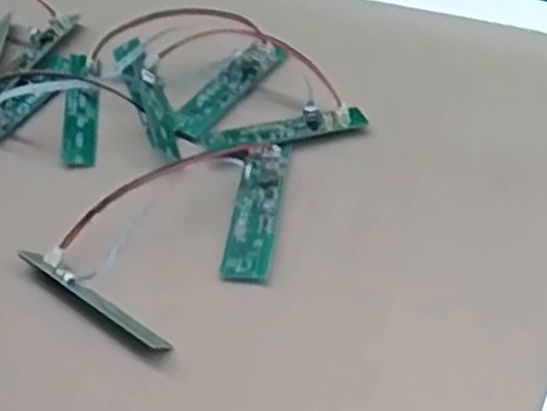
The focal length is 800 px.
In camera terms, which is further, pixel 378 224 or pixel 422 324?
pixel 378 224

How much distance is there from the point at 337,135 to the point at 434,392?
144mm

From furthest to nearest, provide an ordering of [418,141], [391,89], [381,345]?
[391,89] → [418,141] → [381,345]

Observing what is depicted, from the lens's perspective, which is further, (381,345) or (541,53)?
(541,53)

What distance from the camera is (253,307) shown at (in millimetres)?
348

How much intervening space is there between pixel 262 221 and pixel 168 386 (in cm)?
8.7

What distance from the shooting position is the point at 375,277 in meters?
0.352

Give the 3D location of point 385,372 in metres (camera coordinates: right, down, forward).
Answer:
(0.046, 0.069, 0.328)

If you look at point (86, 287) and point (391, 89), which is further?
point (391, 89)

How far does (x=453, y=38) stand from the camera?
0.523 meters

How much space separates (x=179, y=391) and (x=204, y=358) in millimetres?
17

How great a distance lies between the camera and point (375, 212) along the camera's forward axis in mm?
377

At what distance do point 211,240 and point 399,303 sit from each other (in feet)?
0.291

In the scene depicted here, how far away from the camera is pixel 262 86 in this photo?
0.442 meters

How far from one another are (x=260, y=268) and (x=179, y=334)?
1.82 inches

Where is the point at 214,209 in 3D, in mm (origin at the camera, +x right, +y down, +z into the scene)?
(-28, 2, 373)

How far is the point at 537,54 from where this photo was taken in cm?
54.3

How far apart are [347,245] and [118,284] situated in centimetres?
10.4

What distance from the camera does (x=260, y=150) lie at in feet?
1.287

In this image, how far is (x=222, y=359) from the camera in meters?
0.335

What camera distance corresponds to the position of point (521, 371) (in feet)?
1.046

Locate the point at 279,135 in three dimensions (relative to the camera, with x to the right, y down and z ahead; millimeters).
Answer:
(3, -35, 400)

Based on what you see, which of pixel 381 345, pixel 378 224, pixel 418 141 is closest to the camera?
pixel 381 345
